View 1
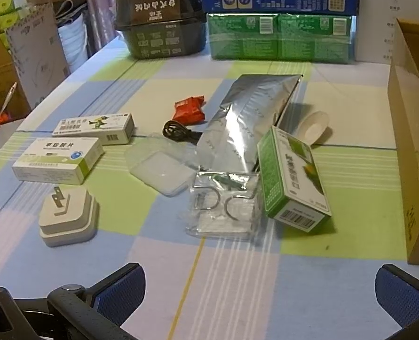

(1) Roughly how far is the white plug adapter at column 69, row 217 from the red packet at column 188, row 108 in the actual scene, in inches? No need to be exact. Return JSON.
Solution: {"answer_in": 9}
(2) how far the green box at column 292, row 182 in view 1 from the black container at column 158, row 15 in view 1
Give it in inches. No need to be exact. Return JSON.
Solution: {"answer_in": 19}
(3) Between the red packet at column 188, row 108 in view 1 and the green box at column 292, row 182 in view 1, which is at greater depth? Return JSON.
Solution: {"answer": "red packet"}
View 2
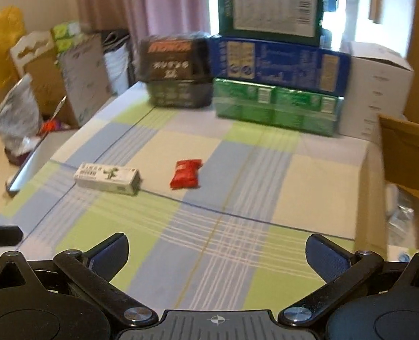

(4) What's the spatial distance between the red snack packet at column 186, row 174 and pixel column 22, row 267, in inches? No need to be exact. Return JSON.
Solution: {"answer_in": 15}
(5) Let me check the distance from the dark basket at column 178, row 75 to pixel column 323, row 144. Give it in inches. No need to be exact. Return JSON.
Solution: {"answer_in": 14}
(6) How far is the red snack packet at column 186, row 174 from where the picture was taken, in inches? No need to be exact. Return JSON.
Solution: {"answer_in": 18}
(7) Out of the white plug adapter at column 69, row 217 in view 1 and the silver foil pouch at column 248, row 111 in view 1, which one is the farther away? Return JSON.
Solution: {"answer": "silver foil pouch"}
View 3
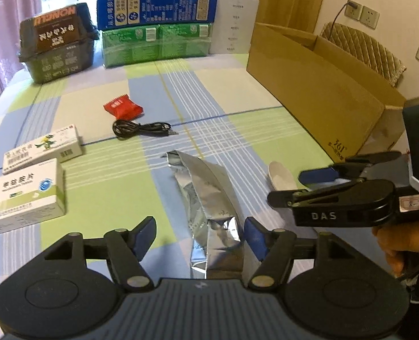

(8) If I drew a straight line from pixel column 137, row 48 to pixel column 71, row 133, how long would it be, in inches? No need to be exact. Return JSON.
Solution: {"answer_in": 11}
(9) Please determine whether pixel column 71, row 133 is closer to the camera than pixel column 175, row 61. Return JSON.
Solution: {"answer": true}
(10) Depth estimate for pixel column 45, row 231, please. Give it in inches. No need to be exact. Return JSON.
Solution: {"answer_in": 7}
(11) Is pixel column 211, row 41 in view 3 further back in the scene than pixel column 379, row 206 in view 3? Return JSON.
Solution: {"answer": true}
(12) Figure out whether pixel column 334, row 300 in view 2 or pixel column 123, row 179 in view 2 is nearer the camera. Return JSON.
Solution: {"answer": "pixel column 334, row 300 in view 2"}
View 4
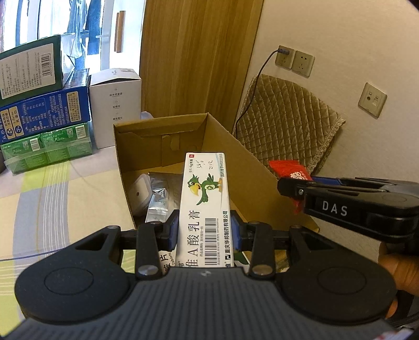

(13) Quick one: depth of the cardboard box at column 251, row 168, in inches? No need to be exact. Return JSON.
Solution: {"answer_in": 13}
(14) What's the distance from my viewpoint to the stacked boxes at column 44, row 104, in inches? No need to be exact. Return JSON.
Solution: {"answer_in": 12}
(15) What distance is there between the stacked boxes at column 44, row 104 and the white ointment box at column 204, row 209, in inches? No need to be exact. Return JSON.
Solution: {"answer_in": 17}
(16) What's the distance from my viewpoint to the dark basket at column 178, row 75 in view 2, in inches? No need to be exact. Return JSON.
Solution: {"answer_in": 23}
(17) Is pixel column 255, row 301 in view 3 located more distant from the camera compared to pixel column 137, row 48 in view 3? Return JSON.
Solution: {"answer": false}
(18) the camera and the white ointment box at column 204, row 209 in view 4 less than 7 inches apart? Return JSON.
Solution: {"answer": true}
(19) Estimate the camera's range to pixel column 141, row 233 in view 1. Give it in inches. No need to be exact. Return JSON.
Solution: {"answer_in": 14}
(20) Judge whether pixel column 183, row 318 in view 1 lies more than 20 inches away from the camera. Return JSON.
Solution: {"answer": false}
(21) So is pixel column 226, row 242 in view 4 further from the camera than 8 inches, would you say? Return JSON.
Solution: {"answer": false}
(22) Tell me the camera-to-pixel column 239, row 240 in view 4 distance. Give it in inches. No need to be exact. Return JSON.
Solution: {"answer_in": 4}
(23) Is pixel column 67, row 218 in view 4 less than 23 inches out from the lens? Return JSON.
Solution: {"answer": true}
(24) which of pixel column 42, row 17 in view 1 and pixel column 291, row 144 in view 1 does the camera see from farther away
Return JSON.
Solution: {"answer": "pixel column 42, row 17 in view 1"}
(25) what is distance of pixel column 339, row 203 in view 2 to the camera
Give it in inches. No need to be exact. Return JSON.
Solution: {"answer_in": 16}
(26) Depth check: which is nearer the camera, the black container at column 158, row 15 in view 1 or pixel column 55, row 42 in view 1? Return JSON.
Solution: {"answer": "black container at column 158, row 15 in view 1"}
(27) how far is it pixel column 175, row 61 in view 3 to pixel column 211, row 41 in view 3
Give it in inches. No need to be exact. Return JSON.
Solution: {"answer_in": 5}
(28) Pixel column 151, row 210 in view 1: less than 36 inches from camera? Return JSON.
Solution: {"answer": true}
